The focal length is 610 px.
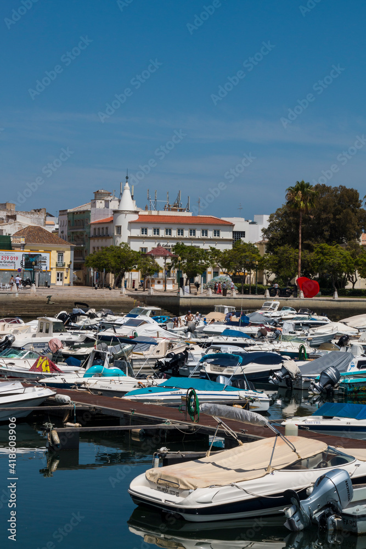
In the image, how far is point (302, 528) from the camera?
37.7 feet

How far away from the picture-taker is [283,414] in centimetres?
2327

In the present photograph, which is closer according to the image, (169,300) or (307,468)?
(307,468)

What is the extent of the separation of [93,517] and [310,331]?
99.3ft

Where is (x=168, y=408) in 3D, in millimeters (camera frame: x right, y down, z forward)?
(-476, 4296, 19688)

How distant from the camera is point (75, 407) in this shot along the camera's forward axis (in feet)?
63.0

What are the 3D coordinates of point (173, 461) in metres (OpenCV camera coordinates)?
(-0.21, 4.30, 14.08)

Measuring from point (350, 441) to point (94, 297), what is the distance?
177ft

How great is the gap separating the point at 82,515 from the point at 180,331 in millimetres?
29845

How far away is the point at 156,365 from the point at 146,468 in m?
13.9

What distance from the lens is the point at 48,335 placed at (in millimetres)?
34750

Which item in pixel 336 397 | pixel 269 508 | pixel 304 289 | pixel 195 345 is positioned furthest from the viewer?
pixel 304 289

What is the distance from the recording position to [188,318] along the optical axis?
4869 centimetres

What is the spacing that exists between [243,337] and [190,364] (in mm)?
8139

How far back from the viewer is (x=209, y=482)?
11398mm

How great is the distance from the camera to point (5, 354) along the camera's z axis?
26.3 m

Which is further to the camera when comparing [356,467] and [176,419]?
[176,419]

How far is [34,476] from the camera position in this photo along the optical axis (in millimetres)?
14836

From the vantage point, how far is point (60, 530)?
37.9 ft

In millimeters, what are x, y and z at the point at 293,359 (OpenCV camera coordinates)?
(5768, 4411, 31859)

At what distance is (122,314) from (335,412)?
136 ft

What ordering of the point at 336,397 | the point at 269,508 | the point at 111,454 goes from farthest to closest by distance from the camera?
the point at 336,397 > the point at 111,454 > the point at 269,508
